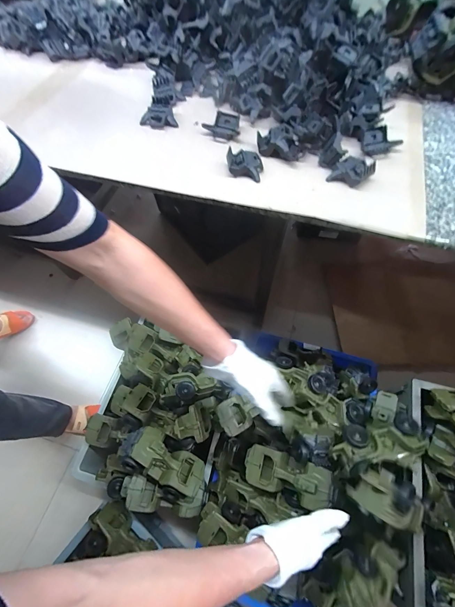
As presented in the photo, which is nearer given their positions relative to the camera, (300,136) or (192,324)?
(192,324)

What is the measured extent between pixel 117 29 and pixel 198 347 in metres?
0.743

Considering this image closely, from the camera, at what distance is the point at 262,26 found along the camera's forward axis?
1.541 ft

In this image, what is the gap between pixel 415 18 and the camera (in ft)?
1.779

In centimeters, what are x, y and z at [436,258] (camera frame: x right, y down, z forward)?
(89.4, -19.0, 115.2)

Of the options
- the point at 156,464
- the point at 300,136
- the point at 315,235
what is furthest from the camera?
the point at 315,235

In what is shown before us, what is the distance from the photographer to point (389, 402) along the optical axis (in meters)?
0.630

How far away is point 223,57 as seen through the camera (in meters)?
0.530

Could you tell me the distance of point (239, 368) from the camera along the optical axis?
0.384 m

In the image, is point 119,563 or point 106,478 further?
point 106,478

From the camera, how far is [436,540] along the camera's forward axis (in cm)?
51.0

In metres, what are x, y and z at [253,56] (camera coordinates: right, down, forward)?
(0.046, -0.424, 0.468)

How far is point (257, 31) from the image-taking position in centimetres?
48.0

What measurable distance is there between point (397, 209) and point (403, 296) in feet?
2.759

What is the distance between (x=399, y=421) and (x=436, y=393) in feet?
0.406

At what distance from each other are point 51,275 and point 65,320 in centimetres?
24.9

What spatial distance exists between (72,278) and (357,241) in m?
1.243

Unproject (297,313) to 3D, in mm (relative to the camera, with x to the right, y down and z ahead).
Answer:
(286, 44, 1109)

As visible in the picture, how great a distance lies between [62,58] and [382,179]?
0.736 meters

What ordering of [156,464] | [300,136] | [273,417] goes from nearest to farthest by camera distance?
[273,417] → [300,136] → [156,464]

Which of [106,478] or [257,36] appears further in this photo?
[106,478]

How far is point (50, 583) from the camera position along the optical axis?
21.3 centimetres

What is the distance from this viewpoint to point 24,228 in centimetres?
24.4
